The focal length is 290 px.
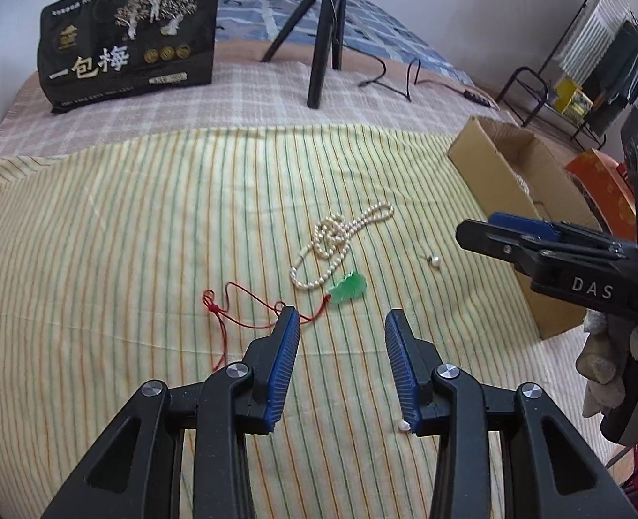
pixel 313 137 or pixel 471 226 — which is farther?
pixel 313 137

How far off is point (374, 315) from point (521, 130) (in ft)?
1.139

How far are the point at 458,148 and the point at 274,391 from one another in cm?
32.7

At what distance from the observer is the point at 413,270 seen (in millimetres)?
218

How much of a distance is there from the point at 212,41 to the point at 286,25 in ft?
0.367

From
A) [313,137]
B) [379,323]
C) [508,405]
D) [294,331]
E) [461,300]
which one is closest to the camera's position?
[508,405]

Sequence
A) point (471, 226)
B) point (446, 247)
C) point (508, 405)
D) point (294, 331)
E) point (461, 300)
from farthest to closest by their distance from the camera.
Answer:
1. point (446, 247)
2. point (461, 300)
3. point (471, 226)
4. point (294, 331)
5. point (508, 405)

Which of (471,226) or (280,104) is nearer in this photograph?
(471,226)

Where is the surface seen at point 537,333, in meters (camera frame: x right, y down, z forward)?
(0.213, 0.077, 0.218)

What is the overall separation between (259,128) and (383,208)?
140 mm

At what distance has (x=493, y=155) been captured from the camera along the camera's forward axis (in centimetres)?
24.1

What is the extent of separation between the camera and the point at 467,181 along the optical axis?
29.2cm

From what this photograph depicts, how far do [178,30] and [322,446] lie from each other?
40.2 centimetres

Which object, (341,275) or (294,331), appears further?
(341,275)

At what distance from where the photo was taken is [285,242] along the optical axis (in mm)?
204

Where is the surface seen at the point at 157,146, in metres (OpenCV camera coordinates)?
(-0.150, -0.100, 0.219)

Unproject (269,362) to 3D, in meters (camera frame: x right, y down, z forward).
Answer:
(-0.014, 0.030, 0.079)

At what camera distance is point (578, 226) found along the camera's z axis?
145 millimetres

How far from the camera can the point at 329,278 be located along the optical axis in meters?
0.200

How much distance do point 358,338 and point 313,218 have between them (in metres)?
0.096

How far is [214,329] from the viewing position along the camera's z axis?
0.538 feet

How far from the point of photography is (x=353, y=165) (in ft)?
0.850

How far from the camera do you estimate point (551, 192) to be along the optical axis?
0.310m
